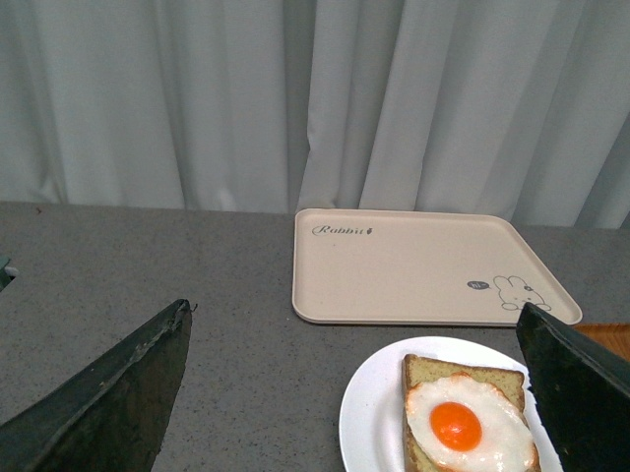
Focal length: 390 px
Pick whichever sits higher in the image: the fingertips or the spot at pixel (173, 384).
The fingertips are higher in the image.
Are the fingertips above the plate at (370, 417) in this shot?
Yes.
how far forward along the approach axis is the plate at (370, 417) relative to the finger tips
14.7 centimetres in the pointing direction.
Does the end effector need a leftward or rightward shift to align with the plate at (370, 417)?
Easy: right.
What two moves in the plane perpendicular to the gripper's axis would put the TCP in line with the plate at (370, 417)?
The gripper should go 4.0 centimetres to the right and 24.7 centimetres down.
